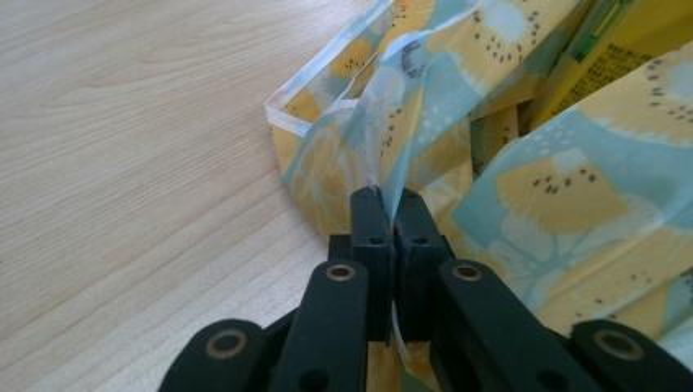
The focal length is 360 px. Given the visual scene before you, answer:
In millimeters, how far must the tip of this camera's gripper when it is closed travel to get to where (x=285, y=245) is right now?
57

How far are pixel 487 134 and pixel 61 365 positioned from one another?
0.19 metres

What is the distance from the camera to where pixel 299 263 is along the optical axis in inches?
5.96

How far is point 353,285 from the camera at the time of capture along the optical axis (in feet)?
0.23

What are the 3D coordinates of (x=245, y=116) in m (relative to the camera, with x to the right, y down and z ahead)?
(-0.052, -0.041, 0.183)

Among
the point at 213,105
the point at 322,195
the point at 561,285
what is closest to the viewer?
the point at 561,285

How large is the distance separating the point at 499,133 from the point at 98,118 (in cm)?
19.5

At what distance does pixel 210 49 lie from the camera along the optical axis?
201mm

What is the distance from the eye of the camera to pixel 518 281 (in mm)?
91

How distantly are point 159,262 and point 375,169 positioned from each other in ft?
0.35

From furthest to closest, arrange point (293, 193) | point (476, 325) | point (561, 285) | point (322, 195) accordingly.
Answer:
point (293, 193) > point (322, 195) > point (561, 285) > point (476, 325)

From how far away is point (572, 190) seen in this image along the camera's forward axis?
86mm

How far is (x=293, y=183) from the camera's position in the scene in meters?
0.16

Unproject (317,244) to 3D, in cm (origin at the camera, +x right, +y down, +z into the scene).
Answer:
(-1.3, 2.1, 15.5)

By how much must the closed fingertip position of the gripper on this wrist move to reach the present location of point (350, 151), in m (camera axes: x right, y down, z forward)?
(-0.008, -0.022, 0.000)

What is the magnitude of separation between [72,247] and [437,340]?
0.518ft

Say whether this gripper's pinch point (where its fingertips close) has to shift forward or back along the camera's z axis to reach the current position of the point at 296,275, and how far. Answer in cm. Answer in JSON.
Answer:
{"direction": "forward", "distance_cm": 3.6}

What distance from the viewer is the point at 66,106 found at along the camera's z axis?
0.18m

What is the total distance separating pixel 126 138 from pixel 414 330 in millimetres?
168

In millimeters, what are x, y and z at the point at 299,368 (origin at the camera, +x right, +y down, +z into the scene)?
(-7, 24, 50)

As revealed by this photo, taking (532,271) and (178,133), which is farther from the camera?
(178,133)

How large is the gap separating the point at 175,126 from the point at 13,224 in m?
0.08

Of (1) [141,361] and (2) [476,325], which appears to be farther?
(1) [141,361]

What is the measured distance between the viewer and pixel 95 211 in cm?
15.9

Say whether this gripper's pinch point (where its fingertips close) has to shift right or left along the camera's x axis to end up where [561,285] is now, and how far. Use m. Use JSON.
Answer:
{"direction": "right", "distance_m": 0.043}

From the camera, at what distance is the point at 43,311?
141mm
